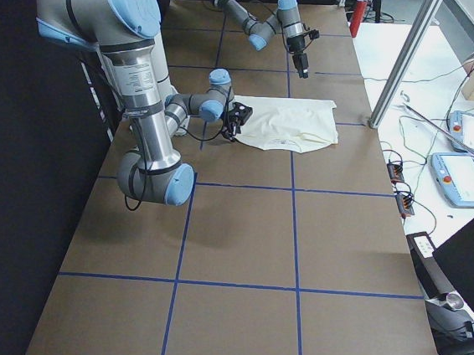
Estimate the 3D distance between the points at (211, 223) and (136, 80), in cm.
60.4
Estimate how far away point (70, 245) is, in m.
1.103
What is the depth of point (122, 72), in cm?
66.4
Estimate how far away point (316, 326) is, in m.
0.938
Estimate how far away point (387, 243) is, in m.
1.099
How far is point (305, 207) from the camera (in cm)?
119.1
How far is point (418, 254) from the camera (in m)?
1.113
